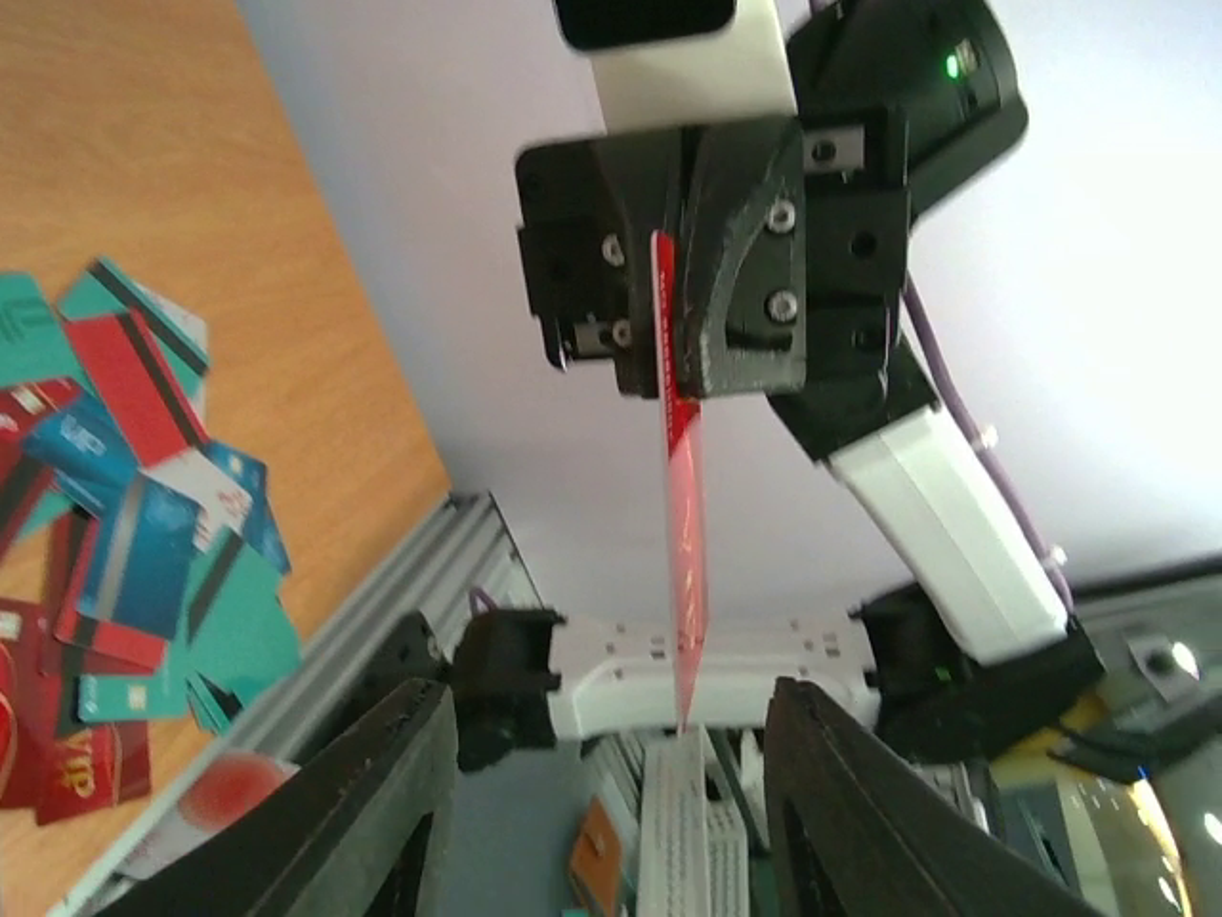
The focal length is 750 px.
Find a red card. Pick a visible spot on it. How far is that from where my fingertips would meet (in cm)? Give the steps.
Where the fingertips would meet: at (609, 717), depth ≈ 9.5 cm
Red card: at (134, 381), depth ≈ 41.5 cm
Forward = object depth - fingertip depth = 41.5 - 9.5 = 32.0 cm
Right of the fingertips ≈ -26.4 cm
Down from the fingertips ≈ -7.4 cm
Total distance = sqrt(forward^2 + right^2 + down^2) = sqrt(32.0^2 + (-26.4)^2 + (-7.4)^2) = 42.1 cm
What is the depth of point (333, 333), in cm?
61.4
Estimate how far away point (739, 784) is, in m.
1.295
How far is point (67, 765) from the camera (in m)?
0.327
